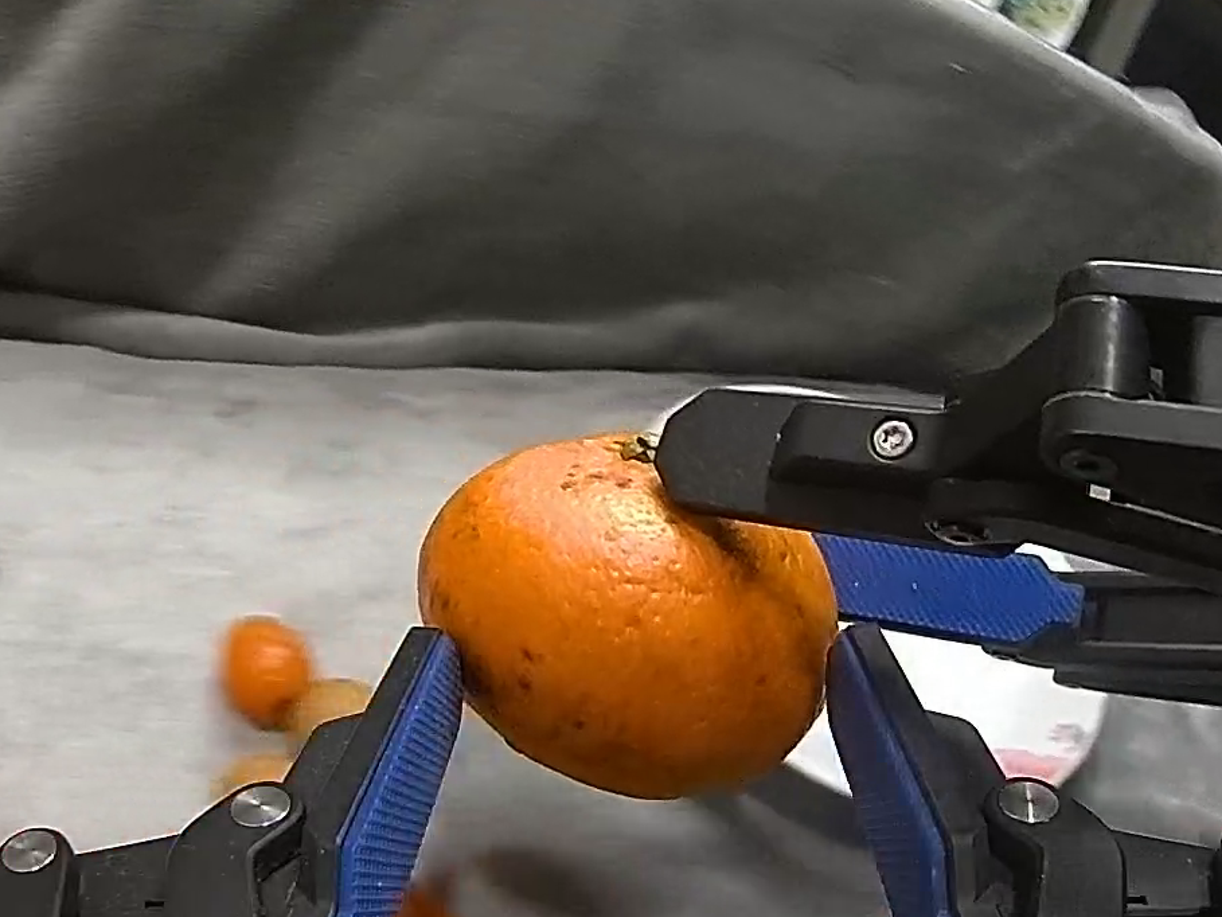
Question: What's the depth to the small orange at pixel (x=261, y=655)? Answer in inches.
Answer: I'd say 7.0 in.

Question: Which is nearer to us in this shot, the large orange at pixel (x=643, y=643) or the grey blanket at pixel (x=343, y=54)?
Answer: The large orange.

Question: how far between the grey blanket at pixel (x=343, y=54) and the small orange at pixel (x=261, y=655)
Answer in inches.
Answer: Roughly 7.3 in in a straight line.

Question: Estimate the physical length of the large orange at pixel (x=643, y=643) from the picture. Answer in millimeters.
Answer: 66 mm, roughly.

